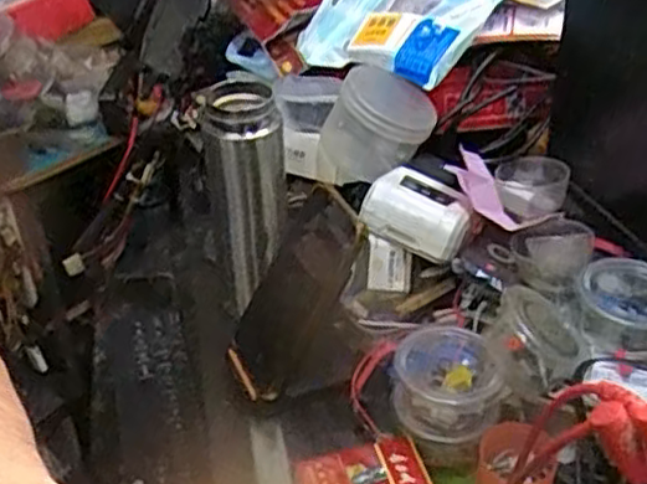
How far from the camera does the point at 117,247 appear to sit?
3.392 ft

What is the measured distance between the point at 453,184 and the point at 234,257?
20.4 cm

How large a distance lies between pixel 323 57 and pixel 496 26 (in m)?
0.17

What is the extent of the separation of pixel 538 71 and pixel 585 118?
0.06m

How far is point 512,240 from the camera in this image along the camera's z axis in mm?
663

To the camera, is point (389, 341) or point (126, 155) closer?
point (389, 341)

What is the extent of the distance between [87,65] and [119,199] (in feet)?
0.72

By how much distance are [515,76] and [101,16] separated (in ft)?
2.06

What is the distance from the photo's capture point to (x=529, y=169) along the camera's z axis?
73.9 centimetres

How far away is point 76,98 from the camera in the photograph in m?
1.06

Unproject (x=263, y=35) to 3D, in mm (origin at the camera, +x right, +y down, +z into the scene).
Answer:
(-62, -216, 871)

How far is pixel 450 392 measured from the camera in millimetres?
583

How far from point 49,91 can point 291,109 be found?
410 millimetres

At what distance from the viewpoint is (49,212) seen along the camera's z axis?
1031 millimetres

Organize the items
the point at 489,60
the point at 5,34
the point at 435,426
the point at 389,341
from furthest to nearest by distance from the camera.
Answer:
1. the point at 5,34
2. the point at 489,60
3. the point at 389,341
4. the point at 435,426

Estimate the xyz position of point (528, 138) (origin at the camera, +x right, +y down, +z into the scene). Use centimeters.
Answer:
(19.9, -10.1, 80.3)

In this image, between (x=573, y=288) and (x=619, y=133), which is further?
(x=619, y=133)

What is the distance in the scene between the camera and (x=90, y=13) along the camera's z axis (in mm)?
1133

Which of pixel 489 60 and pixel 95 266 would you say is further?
pixel 95 266

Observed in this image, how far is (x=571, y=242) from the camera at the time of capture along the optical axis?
0.63m

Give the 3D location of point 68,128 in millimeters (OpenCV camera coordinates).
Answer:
(-314, -140, 1044)

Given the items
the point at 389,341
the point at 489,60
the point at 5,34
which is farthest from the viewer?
the point at 5,34

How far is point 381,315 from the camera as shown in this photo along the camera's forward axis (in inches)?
26.95
